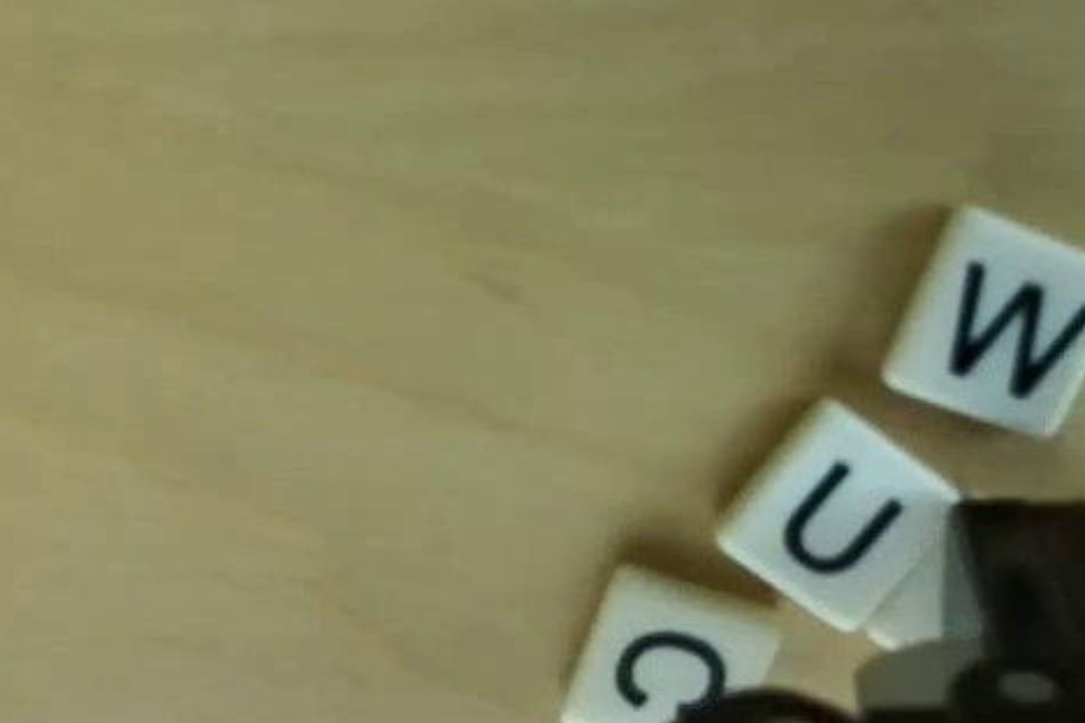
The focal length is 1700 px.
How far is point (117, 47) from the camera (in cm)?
15.0
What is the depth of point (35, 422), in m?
0.163
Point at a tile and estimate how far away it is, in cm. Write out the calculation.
Pixel: (1011, 311)
Edge pixels: (971, 418), (1044, 235)
Span in pixels = √((1044 − 971)² + (418 − 235)²) = 197 px
Physical span ≈ 1.9 cm
Distance = focal length × physical span / span in pixels = 1700 × 1.9 / 197 = 16.4 cm
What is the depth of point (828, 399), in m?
0.167
